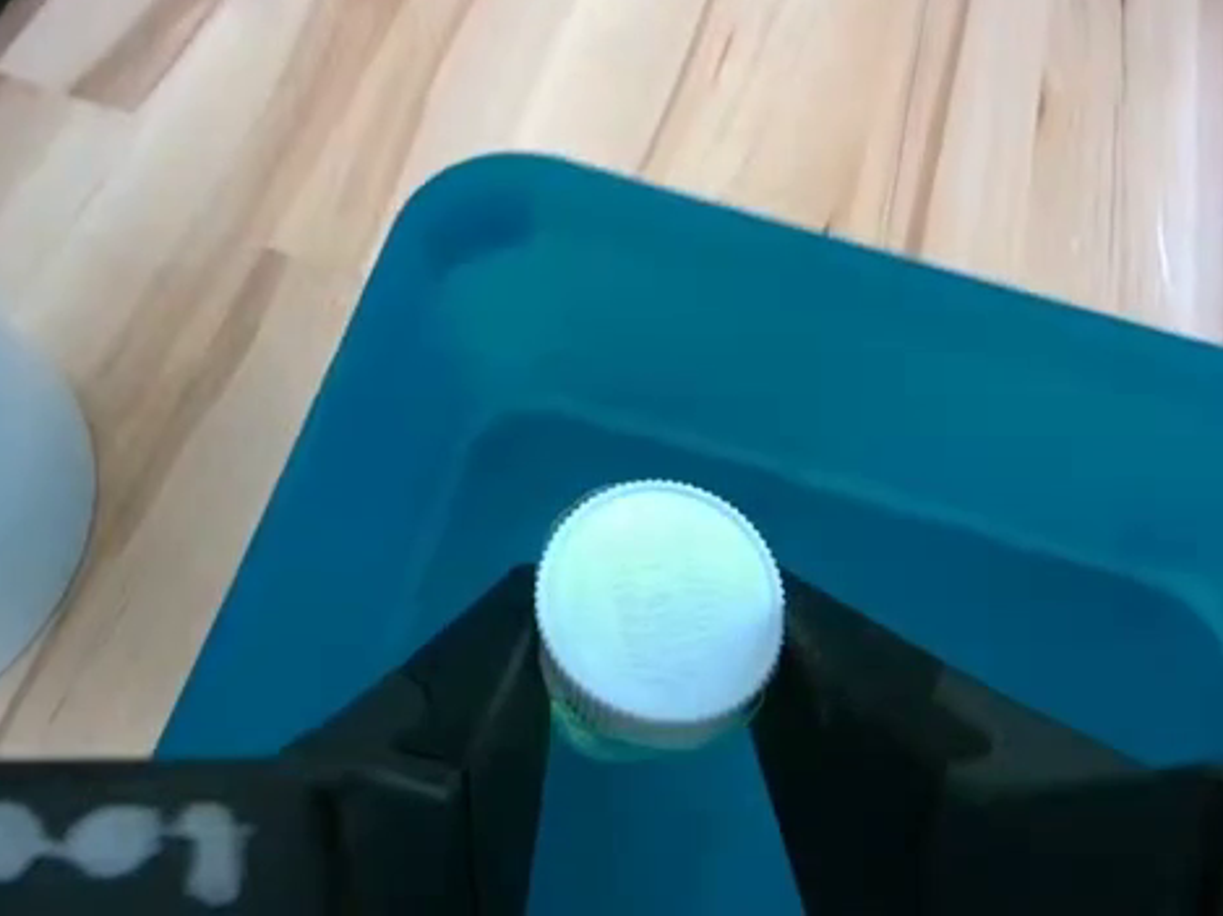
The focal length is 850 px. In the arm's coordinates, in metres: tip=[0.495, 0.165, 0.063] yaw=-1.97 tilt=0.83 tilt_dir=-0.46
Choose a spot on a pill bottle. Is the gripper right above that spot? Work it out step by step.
Pill bottle: at (655, 617)
Where the gripper would land: (655, 601)
Offset right in the picture ≈ -0.003 m
Offset up in the picture ≈ -0.009 m
Picture right, in the arm's axes = (cos(yaw), sin(yaw)) = (cos(-1.97), sin(-1.97)) = (-0.389, -0.921)
Picture up, in the arm's axes = (-sin(yaw), cos(yaw)) = (0.921, -0.389)
Move = offset right × picture right + offset up × picture up = -0.003 × (-0.389, -0.921) + (-0.009) × (0.921, -0.389) = (-0.007, 0.006) m
Target = tip + move = (0.495, 0.165) + (-0.007, 0.006) = (0.488, 0.171) m
Distance to move = √((-0.007)² + 0.006²) = 0.009 m
Lined up (within 0.02 m)? 0.009 < 0.02, so yes
